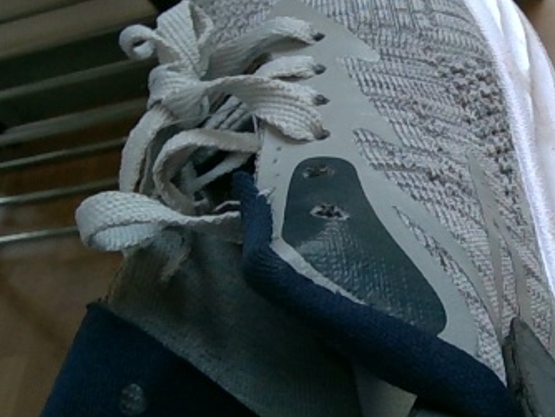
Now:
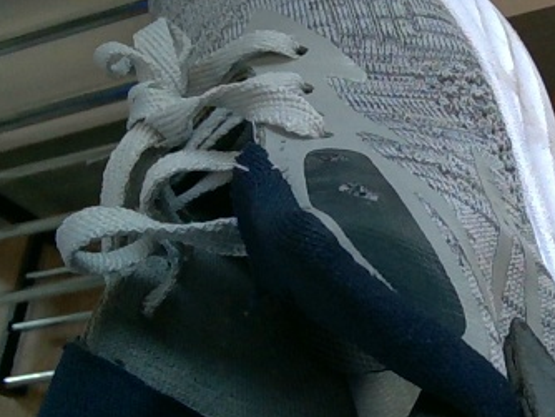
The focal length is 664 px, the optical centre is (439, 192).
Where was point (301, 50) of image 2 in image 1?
[318, 36]
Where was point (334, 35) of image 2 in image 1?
[352, 23]
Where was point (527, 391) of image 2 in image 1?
on the gripper
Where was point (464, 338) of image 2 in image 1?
on the gripper
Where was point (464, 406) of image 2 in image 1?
on the gripper
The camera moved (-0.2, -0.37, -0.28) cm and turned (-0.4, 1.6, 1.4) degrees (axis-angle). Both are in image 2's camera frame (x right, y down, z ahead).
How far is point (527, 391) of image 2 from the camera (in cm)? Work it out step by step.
In image 1: it moves with the camera, so can't triangulate
Estimated depth ≈ 7.9 cm
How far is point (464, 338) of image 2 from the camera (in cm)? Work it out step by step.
In image 1: it moves with the camera, so can't triangulate
Estimated depth ≈ 8.9 cm
